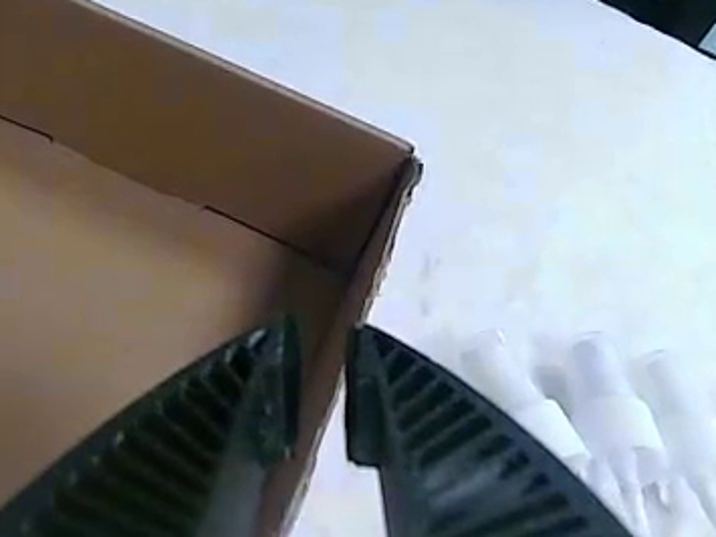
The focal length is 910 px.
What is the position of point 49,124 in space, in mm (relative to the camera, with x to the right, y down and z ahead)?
(-89, -41, 258)

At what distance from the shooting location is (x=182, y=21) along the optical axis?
345 millimetres

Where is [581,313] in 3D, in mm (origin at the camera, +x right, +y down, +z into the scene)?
(71, 14, 294)

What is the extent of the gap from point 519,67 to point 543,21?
0.049 metres

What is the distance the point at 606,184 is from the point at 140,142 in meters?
0.181

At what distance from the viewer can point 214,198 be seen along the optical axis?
0.259m

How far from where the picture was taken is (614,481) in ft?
0.819

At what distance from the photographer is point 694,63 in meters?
0.433

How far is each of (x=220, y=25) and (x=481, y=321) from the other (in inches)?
6.29

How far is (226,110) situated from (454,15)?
199 mm

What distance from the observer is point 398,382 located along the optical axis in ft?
0.390

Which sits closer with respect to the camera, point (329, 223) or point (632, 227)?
point (329, 223)

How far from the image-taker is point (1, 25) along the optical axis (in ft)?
0.775

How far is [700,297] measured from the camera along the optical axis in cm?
31.6

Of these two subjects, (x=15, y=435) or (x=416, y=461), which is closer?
(x=416, y=461)

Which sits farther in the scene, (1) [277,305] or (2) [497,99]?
(2) [497,99]

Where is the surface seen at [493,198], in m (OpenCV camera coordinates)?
(0.048, -0.025, 0.322)

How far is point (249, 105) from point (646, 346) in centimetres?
14.9

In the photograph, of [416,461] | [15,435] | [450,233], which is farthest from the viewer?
[450,233]

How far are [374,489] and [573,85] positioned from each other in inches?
8.85

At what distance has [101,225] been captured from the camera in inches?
9.86

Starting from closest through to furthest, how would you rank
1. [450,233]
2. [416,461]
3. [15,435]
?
[416,461], [15,435], [450,233]

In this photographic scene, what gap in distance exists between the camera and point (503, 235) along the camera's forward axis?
1.015 feet
